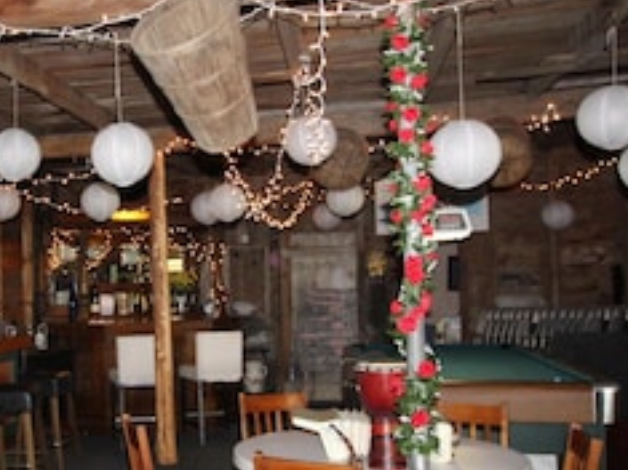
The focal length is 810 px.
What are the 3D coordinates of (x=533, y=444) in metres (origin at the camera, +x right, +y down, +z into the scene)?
(1.28, 1.30, 5.40)

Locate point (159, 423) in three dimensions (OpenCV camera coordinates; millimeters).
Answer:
(-1296, 1580, 6614)

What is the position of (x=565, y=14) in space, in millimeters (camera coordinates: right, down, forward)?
(1355, -1246, 5217)

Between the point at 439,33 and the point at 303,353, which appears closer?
the point at 439,33

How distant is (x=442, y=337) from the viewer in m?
10.7

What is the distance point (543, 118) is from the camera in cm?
691

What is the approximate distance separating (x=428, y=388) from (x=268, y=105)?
4.56 m

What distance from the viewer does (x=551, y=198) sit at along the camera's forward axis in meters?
10.6

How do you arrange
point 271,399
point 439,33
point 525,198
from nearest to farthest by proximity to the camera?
point 271,399, point 439,33, point 525,198

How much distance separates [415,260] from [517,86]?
4.16 meters

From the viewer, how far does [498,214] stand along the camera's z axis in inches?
429

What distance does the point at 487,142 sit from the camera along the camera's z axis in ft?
13.8

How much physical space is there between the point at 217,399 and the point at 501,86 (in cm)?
395

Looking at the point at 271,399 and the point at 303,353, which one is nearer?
the point at 271,399

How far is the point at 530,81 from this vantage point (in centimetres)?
689

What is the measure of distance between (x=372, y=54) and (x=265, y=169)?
15.8 ft

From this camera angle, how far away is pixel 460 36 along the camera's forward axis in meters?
5.24

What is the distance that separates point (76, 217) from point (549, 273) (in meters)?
6.04

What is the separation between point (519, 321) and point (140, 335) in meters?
5.11

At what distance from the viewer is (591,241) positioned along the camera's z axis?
10728 mm

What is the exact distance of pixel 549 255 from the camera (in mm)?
10766

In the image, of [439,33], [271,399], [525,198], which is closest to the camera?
[271,399]

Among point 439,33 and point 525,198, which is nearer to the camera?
point 439,33
